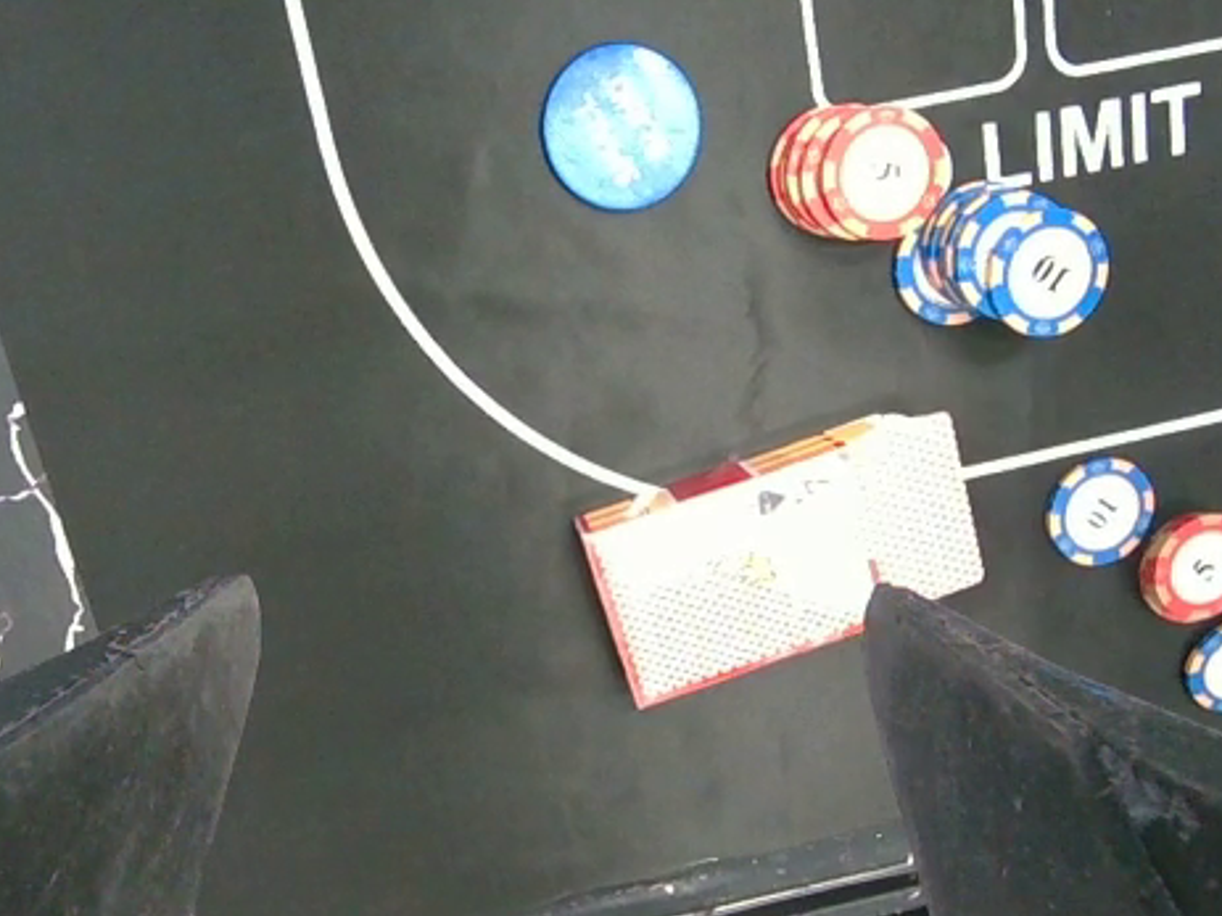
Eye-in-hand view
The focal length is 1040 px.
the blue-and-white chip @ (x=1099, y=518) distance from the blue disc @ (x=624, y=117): 22.1 cm.
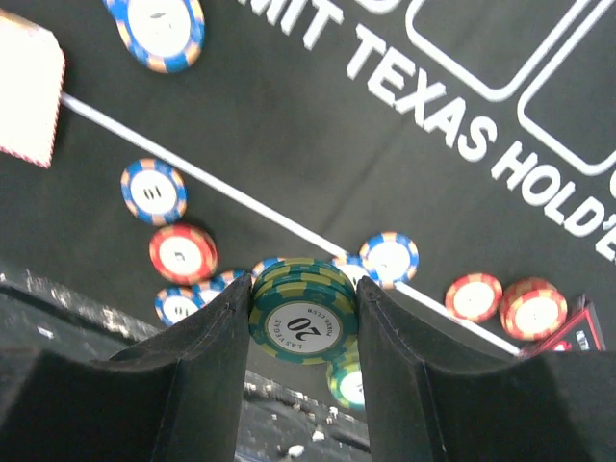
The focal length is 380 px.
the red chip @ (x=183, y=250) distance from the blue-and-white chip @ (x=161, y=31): 12.4 cm.
